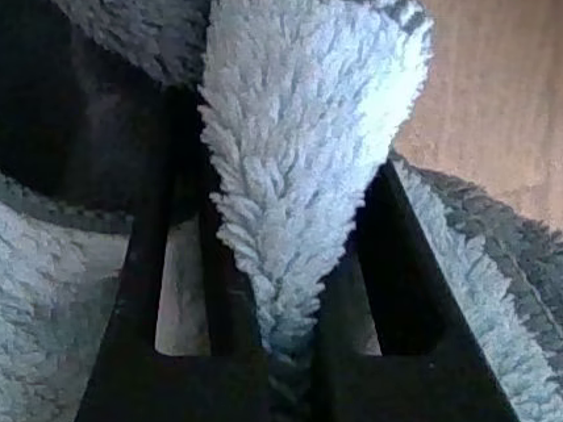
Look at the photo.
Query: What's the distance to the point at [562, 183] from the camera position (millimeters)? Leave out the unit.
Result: 346
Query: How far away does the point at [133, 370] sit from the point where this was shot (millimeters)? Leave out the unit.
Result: 82
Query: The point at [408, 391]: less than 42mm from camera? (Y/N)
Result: N
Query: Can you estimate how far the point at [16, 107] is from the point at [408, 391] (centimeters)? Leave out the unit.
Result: 9.7
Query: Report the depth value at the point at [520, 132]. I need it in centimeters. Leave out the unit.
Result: 32.7
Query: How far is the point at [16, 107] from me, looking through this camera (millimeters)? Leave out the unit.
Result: 151
